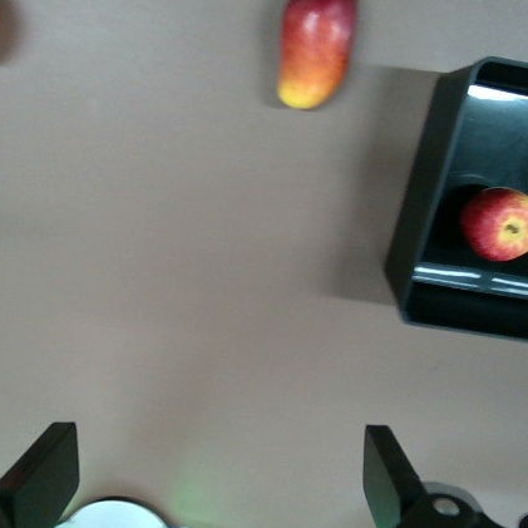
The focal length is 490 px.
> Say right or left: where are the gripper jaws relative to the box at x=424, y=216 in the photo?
Left.
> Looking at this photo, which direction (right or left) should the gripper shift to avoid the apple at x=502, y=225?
Left.
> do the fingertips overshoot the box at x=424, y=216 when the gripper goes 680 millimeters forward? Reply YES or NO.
YES.
